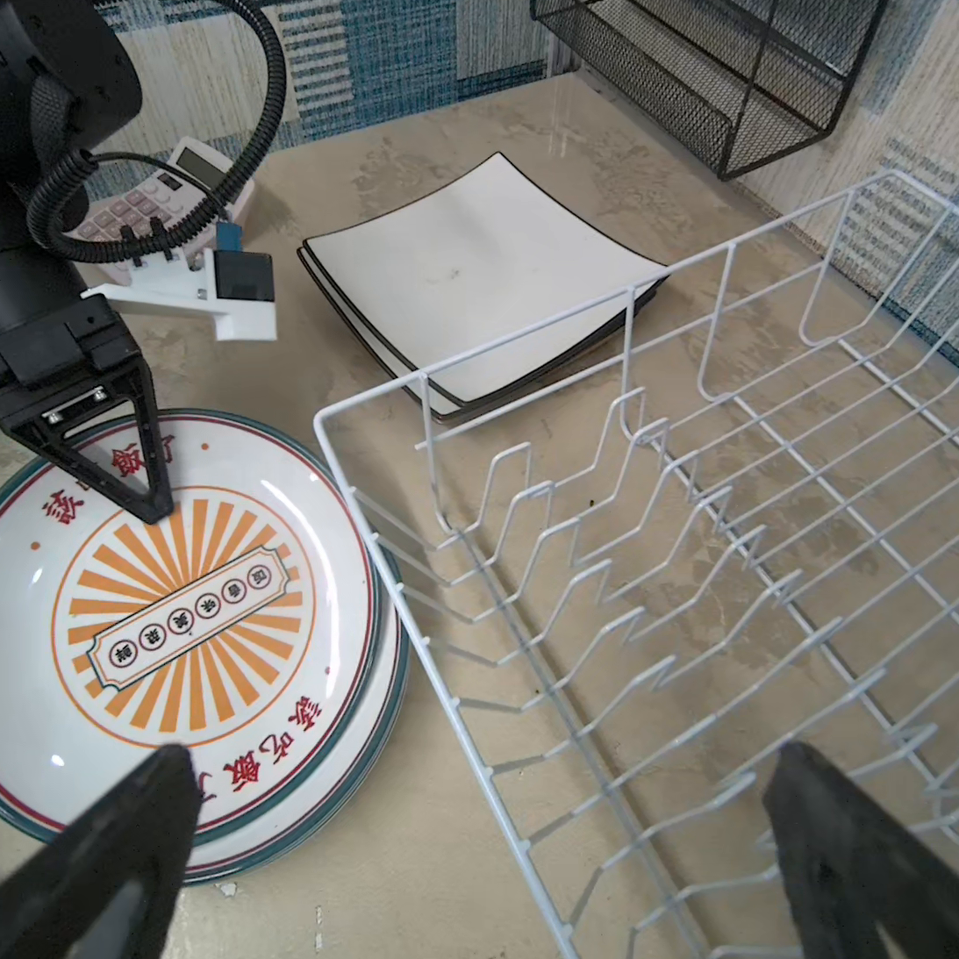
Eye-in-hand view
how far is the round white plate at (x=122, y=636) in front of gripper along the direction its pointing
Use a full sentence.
The round white plate at (x=122, y=636) lies ahead of the gripper tips, along the gripper axis, by 180 mm.
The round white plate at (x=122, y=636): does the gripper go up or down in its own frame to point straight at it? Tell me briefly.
You'd move down.
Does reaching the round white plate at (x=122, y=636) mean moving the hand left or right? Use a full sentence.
In this image, the round white plate at (x=122, y=636) sits on the gripper's left.
